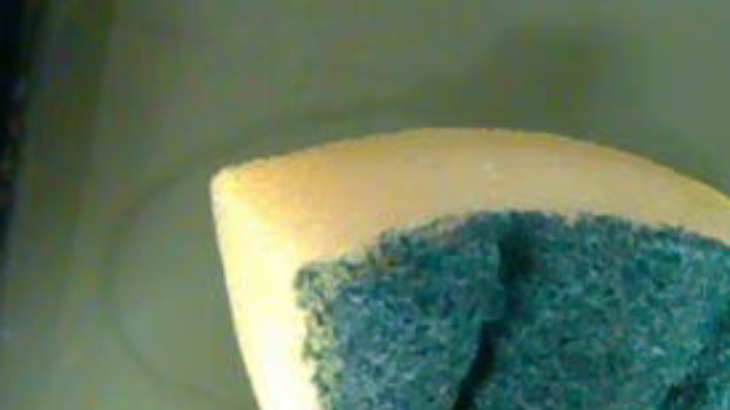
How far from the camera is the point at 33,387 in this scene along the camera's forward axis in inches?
5.56

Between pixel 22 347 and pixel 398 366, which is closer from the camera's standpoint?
pixel 398 366

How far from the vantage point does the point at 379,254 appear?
8.0 cm

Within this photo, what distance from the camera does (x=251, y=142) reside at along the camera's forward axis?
131 millimetres

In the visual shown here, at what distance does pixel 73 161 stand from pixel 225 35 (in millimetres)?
29

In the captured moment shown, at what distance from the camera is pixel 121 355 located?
0.138m

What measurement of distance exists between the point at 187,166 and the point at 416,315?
0.205ft

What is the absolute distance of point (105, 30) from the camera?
13.2 centimetres

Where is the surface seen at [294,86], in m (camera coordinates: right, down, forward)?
(-0.010, -0.017, 0.129)

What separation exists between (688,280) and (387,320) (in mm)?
29

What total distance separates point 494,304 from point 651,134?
0.052m

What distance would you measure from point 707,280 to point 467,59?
5.3cm

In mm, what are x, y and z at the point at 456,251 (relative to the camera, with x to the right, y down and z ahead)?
(9, 4, 79)

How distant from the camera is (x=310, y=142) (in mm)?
129

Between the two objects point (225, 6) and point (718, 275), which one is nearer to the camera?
point (718, 275)

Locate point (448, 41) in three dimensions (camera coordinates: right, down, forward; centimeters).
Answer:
(1.2, -2.3, 12.3)

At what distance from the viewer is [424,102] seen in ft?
0.410

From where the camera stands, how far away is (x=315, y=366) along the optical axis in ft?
0.271

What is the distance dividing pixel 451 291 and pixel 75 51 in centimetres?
7.8

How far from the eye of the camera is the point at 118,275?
0.449 feet
